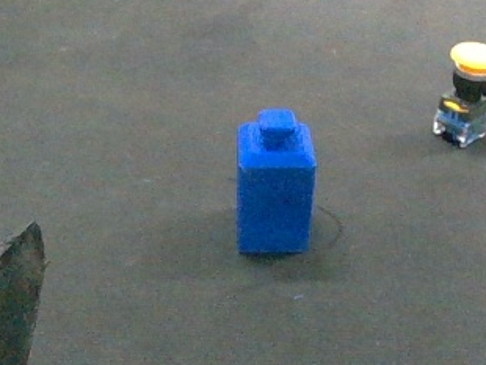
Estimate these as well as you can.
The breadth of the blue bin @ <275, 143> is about 0.045 m.
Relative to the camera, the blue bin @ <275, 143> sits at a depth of 0.373 m.
